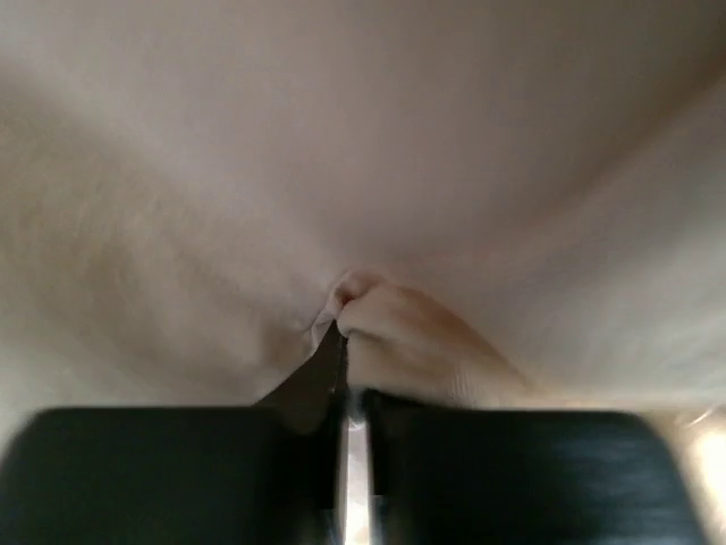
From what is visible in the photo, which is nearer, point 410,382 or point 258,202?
point 410,382

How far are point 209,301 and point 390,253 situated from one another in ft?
0.23

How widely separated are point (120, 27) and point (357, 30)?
2.78 inches

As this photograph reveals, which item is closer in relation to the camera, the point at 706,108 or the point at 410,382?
the point at 410,382

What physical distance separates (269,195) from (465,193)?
0.216 ft

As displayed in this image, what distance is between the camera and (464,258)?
15.3 centimetres

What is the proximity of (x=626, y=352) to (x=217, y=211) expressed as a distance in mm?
157

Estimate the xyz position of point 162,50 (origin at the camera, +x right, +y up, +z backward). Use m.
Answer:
(-0.061, 0.068, -0.132)

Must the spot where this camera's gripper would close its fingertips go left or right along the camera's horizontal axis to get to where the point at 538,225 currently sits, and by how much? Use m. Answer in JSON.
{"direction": "right", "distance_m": 0.060}

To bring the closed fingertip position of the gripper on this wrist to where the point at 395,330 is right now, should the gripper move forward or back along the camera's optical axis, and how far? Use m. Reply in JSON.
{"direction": "back", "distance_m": 0.020}

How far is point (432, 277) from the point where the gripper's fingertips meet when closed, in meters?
0.03

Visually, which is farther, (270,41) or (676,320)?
(676,320)

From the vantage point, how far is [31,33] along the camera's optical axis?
0.13 m

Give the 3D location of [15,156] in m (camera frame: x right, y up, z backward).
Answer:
(-0.115, 0.040, -0.144)

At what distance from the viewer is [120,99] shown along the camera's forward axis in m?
0.14

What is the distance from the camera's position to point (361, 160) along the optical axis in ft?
0.47

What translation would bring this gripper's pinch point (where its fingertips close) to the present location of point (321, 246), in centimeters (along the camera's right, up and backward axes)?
(-1.3, 3.0, -0.7)

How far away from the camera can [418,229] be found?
0.15 metres

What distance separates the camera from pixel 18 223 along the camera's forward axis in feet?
0.49

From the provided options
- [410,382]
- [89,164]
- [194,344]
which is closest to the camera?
[410,382]

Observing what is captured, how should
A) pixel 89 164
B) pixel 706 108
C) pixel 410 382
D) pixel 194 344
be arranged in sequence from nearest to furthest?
pixel 410 382, pixel 706 108, pixel 89 164, pixel 194 344

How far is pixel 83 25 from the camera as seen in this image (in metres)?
0.13

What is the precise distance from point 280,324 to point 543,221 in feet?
0.33

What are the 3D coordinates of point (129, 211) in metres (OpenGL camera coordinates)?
(-0.083, 0.023, -0.156)

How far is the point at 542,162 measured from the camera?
14.0cm

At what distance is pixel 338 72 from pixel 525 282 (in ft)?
0.30

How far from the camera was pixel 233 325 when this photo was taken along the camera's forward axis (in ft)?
0.55
